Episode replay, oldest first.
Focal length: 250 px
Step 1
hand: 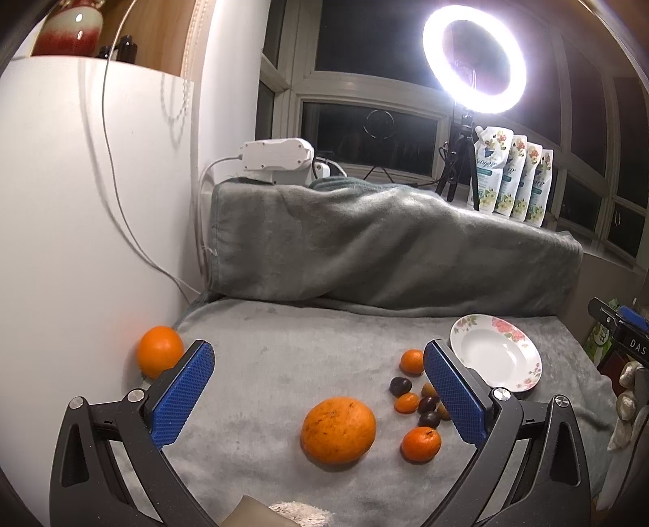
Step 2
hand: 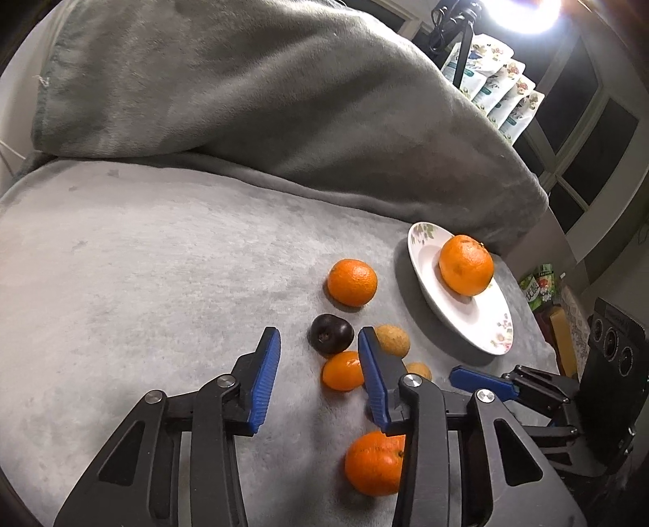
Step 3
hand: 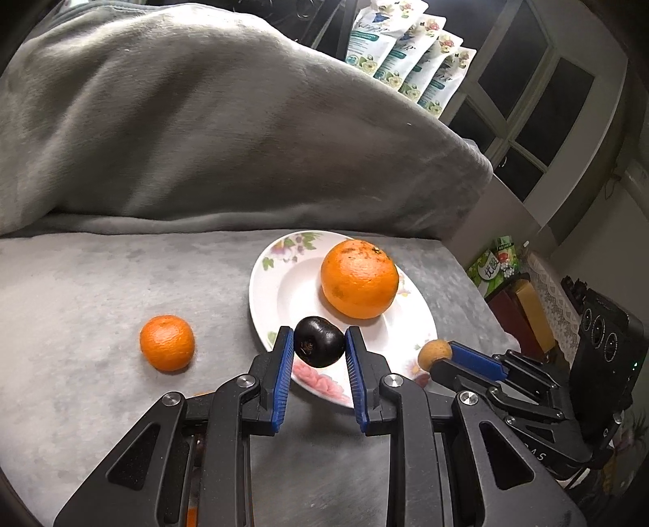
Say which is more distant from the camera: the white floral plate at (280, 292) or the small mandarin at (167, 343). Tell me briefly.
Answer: the white floral plate
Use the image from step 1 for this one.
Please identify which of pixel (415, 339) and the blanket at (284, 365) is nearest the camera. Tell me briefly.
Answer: That would be the blanket at (284, 365).
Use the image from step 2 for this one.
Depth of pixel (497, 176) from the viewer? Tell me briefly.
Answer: The camera is 11.6 inches from pixel (497, 176).
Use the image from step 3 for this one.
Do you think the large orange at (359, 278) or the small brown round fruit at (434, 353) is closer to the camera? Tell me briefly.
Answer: That's the small brown round fruit.
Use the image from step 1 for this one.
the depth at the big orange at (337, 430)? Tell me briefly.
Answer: Around 7.2 inches.
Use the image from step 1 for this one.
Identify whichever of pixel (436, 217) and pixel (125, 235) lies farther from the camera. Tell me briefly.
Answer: I'd go with pixel (436, 217).
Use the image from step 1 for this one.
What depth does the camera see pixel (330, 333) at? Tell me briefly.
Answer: Roughly 14.7 inches.
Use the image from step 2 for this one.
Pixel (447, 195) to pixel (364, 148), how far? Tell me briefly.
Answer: About 6.3 inches, straight-line.
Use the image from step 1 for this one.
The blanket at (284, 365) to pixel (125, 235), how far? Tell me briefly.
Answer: roughly 10.5 inches
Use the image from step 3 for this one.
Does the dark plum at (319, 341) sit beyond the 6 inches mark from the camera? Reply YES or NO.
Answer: NO
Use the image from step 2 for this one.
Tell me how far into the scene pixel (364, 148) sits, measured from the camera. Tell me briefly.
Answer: The camera is 9.4 inches from pixel (364, 148).
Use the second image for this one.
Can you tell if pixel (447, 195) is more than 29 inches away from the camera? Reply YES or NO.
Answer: NO
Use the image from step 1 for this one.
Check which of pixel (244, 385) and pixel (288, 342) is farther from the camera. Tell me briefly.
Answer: Farther: pixel (288, 342)
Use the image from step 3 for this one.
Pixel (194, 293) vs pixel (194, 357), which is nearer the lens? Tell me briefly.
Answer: Pretty sure it's pixel (194, 357).
